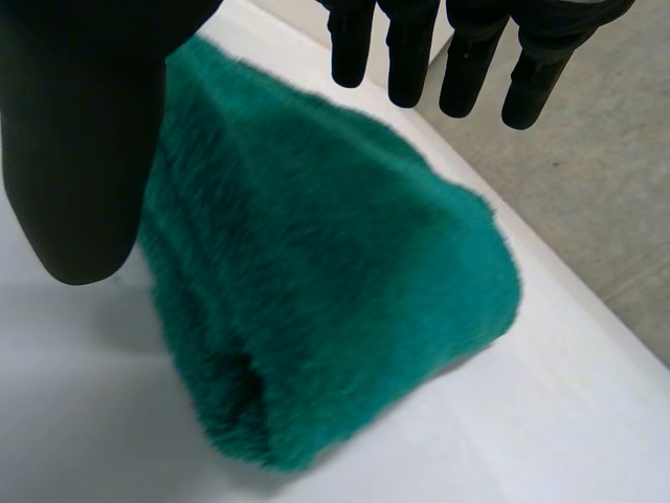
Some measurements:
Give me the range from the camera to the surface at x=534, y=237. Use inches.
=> 25.6 inches
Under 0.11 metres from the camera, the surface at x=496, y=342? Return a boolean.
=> false
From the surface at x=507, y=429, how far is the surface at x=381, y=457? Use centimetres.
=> 8.9 centimetres
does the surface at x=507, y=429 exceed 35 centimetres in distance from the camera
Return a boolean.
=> false
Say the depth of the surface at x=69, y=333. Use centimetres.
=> 11.6 centimetres
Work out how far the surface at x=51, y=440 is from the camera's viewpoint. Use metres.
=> 0.096 metres
